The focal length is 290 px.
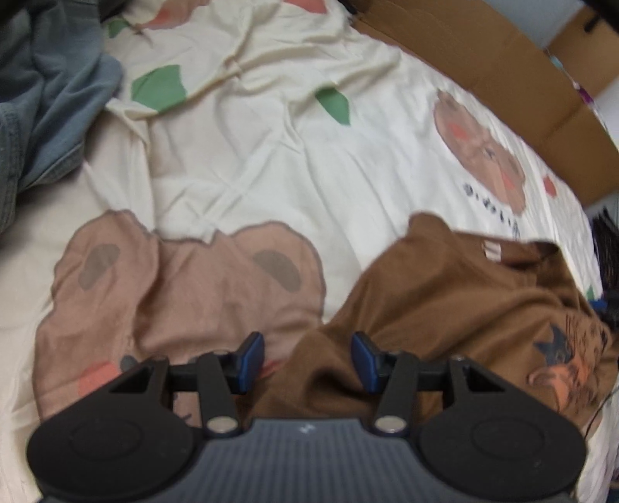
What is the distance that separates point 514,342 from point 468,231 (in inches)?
4.92

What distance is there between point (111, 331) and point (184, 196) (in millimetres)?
101

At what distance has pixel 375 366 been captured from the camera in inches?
4.03

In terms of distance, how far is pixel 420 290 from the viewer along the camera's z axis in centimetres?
17.1

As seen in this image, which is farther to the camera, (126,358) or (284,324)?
(284,324)

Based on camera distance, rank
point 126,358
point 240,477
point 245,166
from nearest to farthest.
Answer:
point 240,477 → point 126,358 → point 245,166

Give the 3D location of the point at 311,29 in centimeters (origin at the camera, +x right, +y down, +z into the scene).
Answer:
(0.7, -32.6, 28.1)

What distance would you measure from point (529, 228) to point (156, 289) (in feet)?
1.458

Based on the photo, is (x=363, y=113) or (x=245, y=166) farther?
(x=363, y=113)

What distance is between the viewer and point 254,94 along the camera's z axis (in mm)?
229

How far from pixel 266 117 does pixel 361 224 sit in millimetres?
126

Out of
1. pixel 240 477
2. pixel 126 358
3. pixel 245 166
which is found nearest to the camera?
pixel 240 477

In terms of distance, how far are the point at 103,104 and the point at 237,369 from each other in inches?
8.45

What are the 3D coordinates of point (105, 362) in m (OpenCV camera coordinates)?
(-0.112, 0.050, 0.124)

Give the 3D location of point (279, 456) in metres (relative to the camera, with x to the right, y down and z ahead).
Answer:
(-0.006, 0.037, 0.049)

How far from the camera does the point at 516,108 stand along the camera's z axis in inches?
17.28

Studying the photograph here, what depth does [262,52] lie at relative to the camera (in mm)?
244

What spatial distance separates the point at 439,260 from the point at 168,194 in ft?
0.626

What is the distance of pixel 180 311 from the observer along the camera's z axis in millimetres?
147

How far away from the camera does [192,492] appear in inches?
1.44

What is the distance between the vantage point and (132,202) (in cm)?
15.3

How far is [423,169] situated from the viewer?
0.267m
